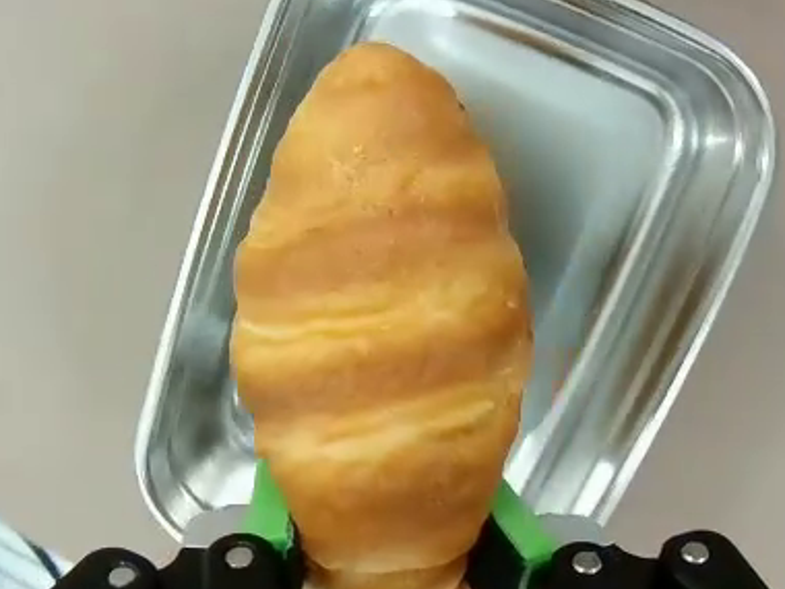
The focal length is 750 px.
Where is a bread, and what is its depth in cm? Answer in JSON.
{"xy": [383, 337], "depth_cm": 10.9}
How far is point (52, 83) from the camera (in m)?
0.245
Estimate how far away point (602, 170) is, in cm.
21.7
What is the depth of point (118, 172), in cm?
24.8
